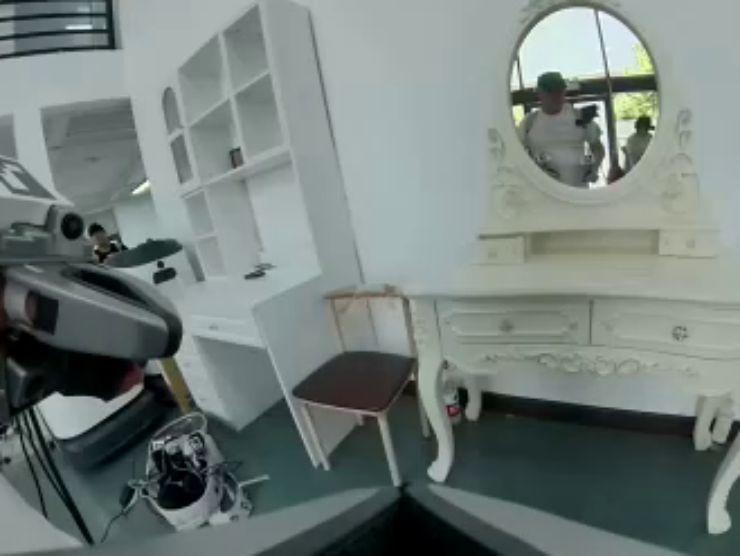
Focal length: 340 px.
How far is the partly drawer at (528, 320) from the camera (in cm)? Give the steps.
True span ≈ 37.7 cm
Opposite edges: (439, 320), (588, 320)
Apparent span = 588 − 439 = 149 px
Distance from the camera = focal length × true span ÷ apparent span = 340 × 37.7 ÷ 149 = 86.0 cm
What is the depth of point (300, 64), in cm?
112.5
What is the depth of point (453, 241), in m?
1.274
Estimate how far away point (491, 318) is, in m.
0.847
